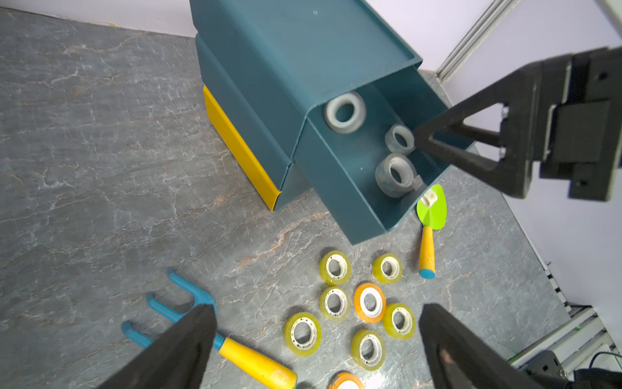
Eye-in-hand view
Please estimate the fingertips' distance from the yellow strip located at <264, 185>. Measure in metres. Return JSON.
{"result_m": 0.246}
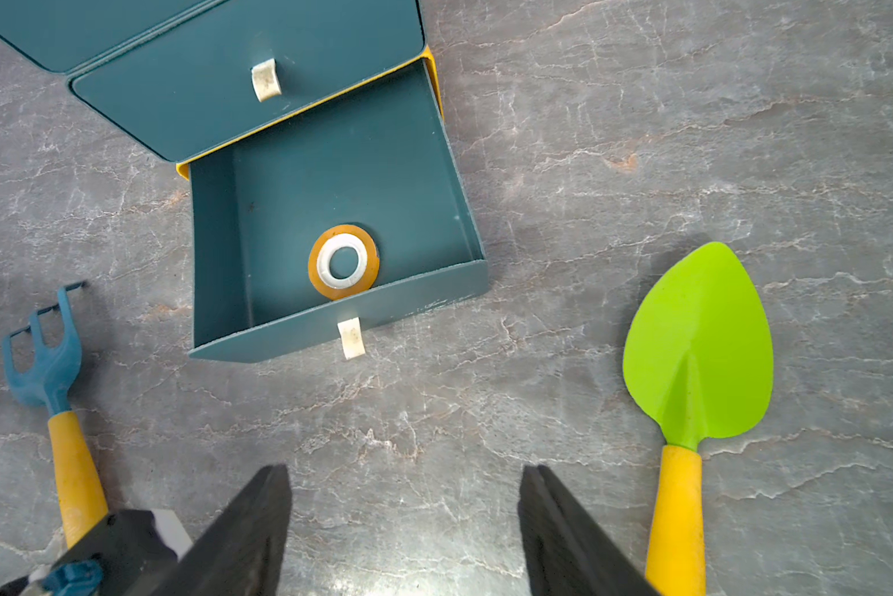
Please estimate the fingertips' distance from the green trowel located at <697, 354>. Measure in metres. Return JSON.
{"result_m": 0.212}
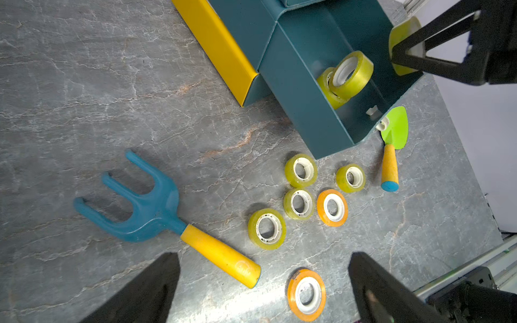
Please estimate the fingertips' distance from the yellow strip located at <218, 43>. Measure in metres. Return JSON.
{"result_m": 0.249}
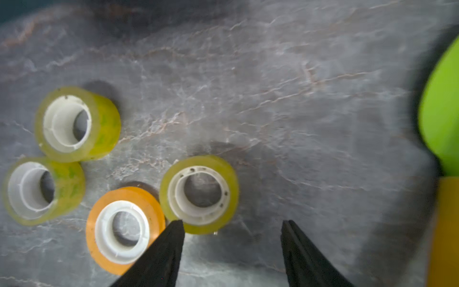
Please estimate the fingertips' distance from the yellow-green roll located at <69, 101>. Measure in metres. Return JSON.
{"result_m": 0.135}
